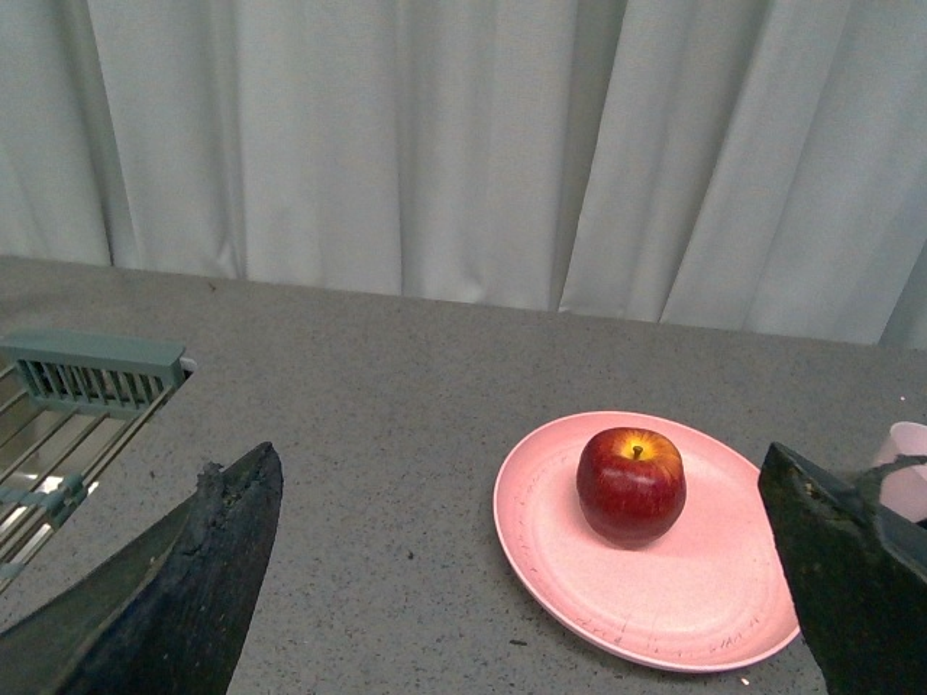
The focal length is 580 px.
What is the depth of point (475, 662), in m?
0.352
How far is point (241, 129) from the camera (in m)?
0.668
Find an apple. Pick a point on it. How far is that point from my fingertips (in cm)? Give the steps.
Where the fingertips would meet: at (521, 460), depth ~ 10.2 cm
Apple: at (629, 474), depth ~ 39.3 cm
Ahead = object depth - fingertip depth = 39.3 - 10.2 = 29.1 cm
Right of the fingertips ~ 10.3 cm
Down from the fingertips ~ 6.2 cm
Straight-line distance = sqrt(ahead**2 + right**2 + down**2) = sqrt(29.1**2 + 10.3**2 + 6.2**2) = 31.5 cm
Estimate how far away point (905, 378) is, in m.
0.655
